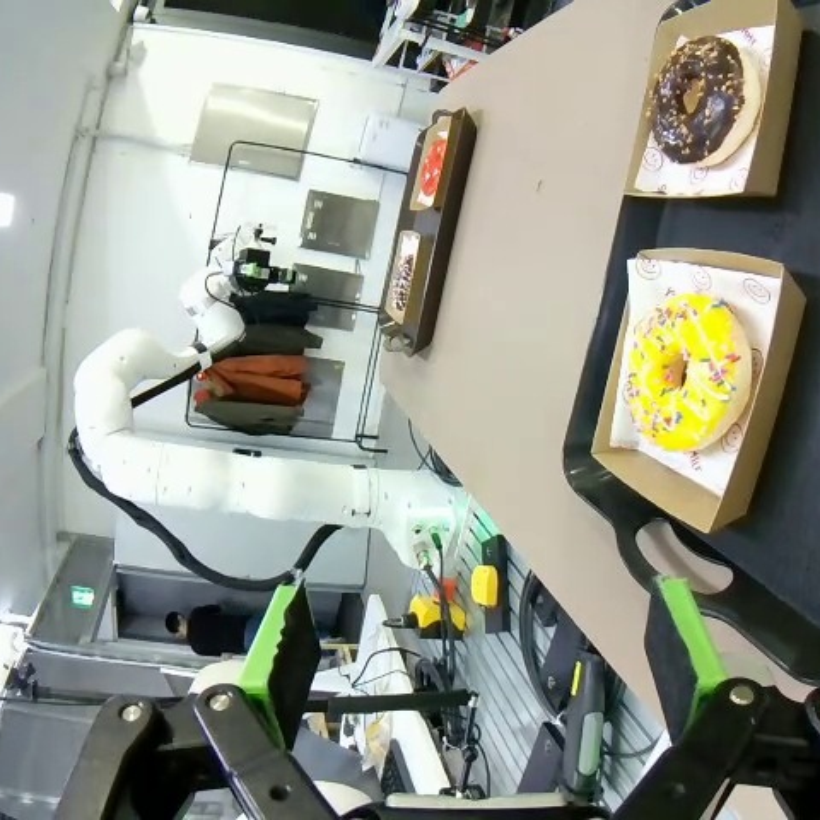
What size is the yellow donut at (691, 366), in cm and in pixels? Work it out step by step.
Physical span ~ 8.9 cm
Opposite edges: (688, 294), (688, 450)
Span in pixels = 450 - 294 = 156 px
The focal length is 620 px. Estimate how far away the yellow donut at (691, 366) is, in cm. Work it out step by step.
Distance from the camera = focal length * physical span / span in pixels = 620 * 8.9 / 156 = 35.4 cm
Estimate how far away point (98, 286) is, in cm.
368.3
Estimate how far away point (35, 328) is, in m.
3.185
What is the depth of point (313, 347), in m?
4.159
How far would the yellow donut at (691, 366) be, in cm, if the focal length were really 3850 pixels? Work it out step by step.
Distance from the camera = focal length * physical span / span in pixels = 3850 * 8.9 / 156 = 219.6 cm
